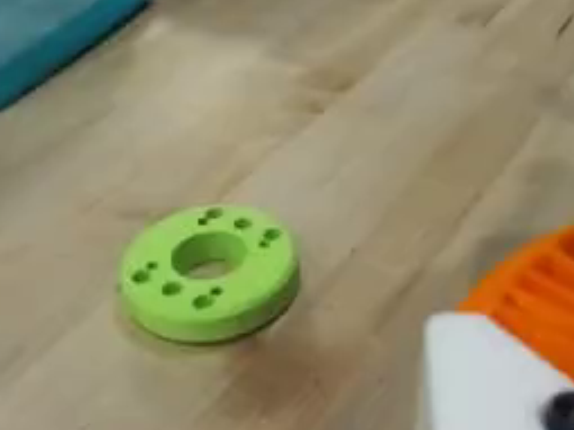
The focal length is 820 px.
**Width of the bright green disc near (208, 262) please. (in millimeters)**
It's about 87 mm across.

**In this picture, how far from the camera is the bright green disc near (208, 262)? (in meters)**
Estimated at 0.436 m.

